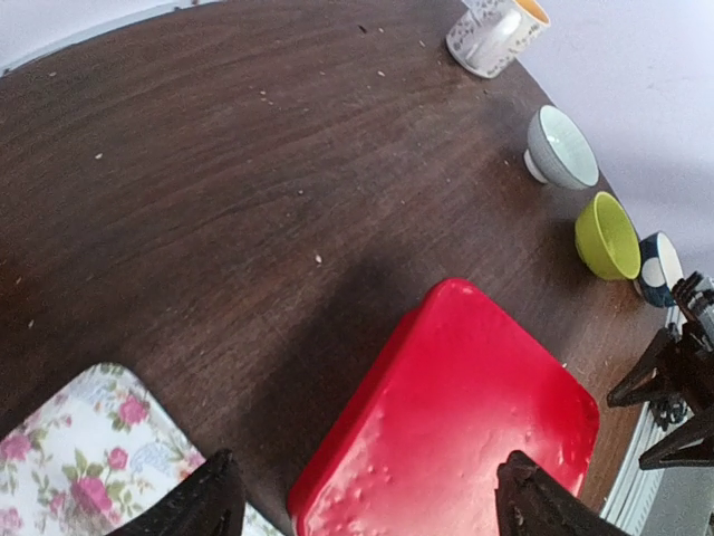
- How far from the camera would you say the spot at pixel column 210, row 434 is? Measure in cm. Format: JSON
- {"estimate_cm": 19.6}
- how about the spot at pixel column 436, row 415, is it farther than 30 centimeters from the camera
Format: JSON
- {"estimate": false}
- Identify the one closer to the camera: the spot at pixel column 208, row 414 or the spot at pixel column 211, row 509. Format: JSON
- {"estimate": "spot at pixel column 211, row 509"}
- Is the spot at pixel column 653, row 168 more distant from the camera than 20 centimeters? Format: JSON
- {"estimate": true}
